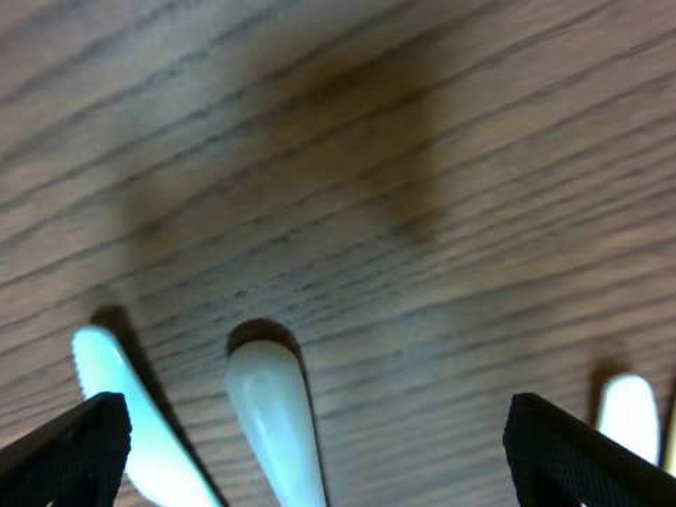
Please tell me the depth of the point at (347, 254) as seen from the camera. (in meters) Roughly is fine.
roughly 0.12 m
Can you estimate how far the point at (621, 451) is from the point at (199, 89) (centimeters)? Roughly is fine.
roughly 11 cm
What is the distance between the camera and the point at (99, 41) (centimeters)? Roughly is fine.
roughly 10 cm
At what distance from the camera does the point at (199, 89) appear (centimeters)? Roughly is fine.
roughly 10 cm
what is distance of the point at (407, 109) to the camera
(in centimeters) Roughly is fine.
roughly 11 cm
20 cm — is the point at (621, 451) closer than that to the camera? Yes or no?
yes
